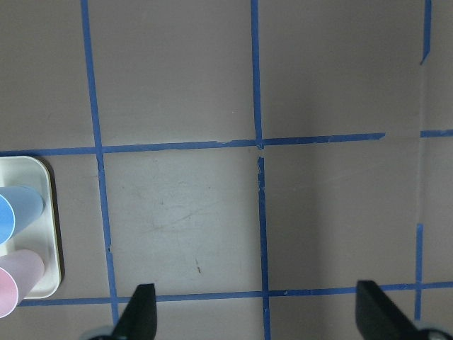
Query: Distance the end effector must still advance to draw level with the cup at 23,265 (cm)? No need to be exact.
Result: 29
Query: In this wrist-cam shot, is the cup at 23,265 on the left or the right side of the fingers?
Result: left
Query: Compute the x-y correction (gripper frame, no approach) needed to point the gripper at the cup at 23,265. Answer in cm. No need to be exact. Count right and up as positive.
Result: -31, -11
